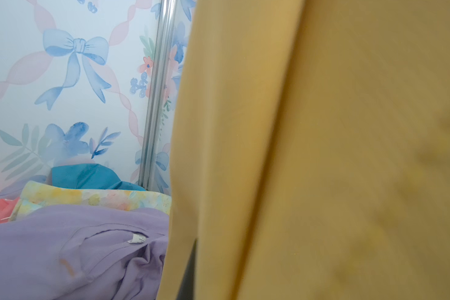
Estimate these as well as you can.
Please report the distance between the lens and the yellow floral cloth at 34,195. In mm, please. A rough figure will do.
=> about 361 mm
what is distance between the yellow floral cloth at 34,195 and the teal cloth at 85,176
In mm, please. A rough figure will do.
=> about 166 mm
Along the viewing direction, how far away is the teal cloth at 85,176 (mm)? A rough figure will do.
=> about 527 mm
